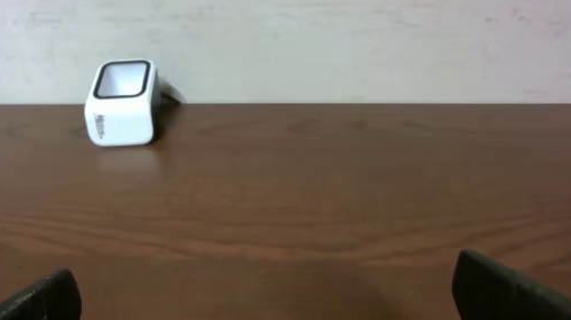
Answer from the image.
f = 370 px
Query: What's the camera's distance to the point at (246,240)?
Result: 34.0 centimeters
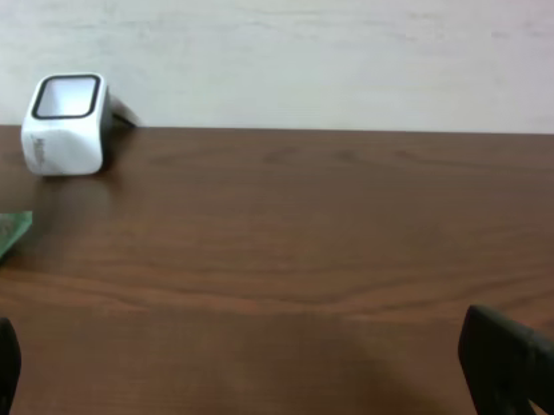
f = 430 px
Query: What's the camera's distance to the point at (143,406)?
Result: 25.3 centimeters
